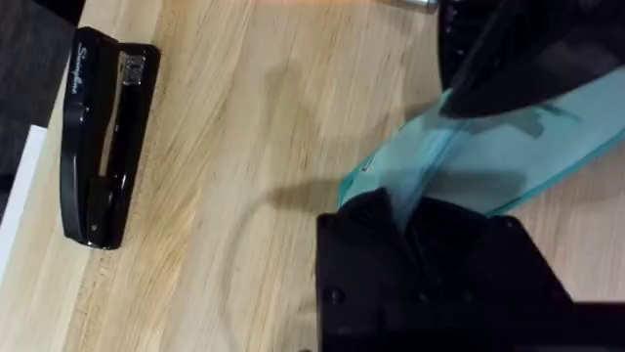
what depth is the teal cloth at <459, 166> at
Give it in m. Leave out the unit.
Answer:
0.18
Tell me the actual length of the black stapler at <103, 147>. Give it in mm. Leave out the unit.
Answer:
166
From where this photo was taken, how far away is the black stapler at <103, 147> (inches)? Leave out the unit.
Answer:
12
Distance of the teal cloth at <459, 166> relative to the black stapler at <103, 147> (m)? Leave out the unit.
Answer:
0.27
